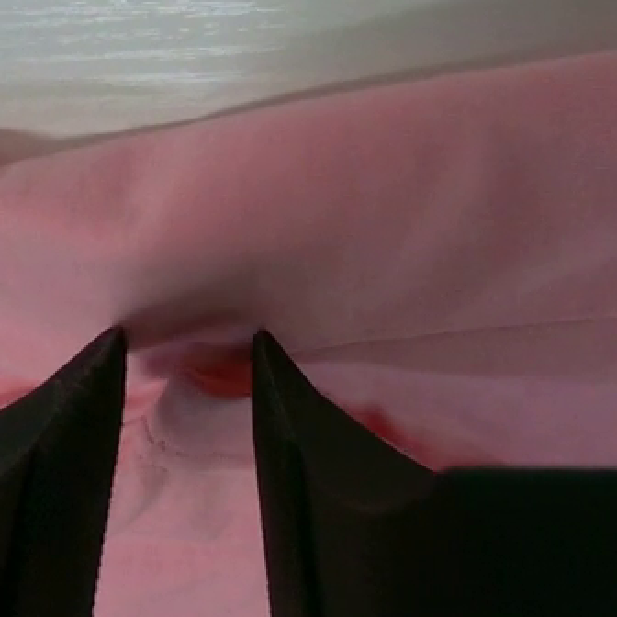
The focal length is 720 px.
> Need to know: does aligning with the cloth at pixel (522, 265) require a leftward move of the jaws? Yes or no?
no
